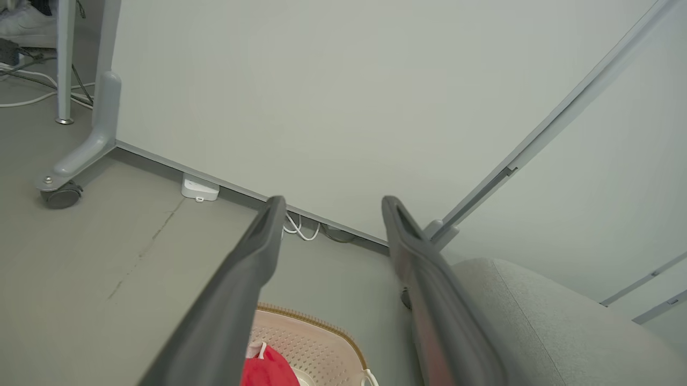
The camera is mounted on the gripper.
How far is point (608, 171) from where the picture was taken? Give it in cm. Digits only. 76.8
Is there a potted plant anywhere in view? No, there isn't.
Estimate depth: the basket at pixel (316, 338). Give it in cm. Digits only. 47.4
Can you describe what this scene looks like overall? The view looks down past two dark gripper fingers toward a grey floor, with large pale panels standing behind. A perforated container holding something red sits at the bottom, and a light grey padded piece is at the lower right. Cables and a shoe are visible at the upper left.
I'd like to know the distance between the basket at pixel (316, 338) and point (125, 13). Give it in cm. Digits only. 71.3
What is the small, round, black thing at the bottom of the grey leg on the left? A caster wheel.
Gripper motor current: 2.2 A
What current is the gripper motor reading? 2.2 A
